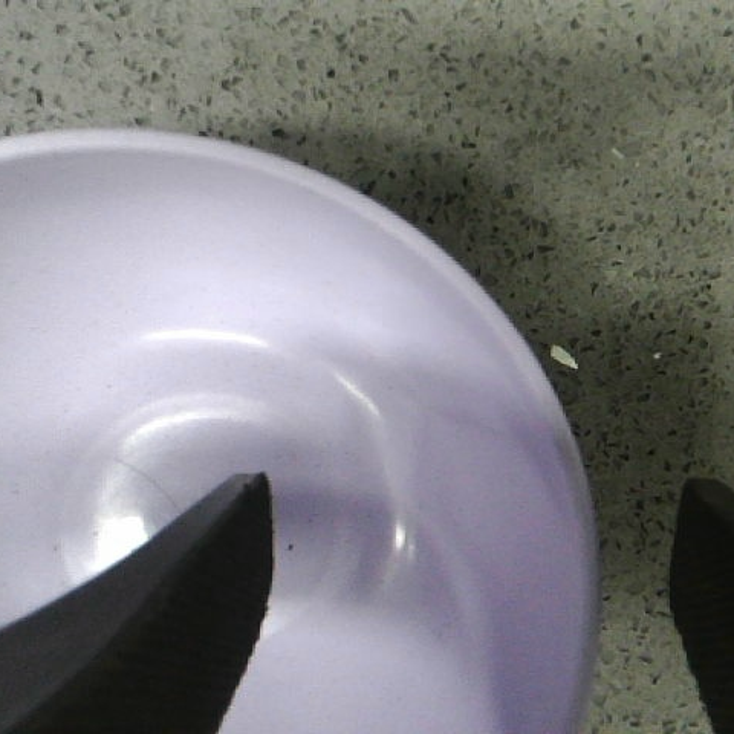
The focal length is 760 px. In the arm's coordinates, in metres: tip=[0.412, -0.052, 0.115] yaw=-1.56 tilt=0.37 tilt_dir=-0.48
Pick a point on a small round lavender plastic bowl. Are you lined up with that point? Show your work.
Small round lavender plastic bowl: at (213, 314)
Going straight down, the gripper lands at: (459, 503)
Gap right in the image ≈ -0.045 m
Gap up in the image ≈ 0.033 m
Image right, in the arm's axes = (cos(yaw), sin(yaw)) = (cos(-1.56), sin(-1.56)) = (0.011, -1.000)
Image up, in the arm's axes = (-sin(yaw), cos(yaw)) = (1.000, 0.011)
Move = gap right × image right + gap up × image up = -0.045 × (0.011, -1.000) + 0.033 × (1.000, 0.011) = (0.033, 0.045) m
Target = tip + move = (0.412, -0.052) + (0.033, 0.045) = (0.445, -0.007) m
Distance to move = √(0.033² + 0.045²) = 0.056 m
Lined up (within 0.02 m)? 0.056 ≥ 0.02, so no
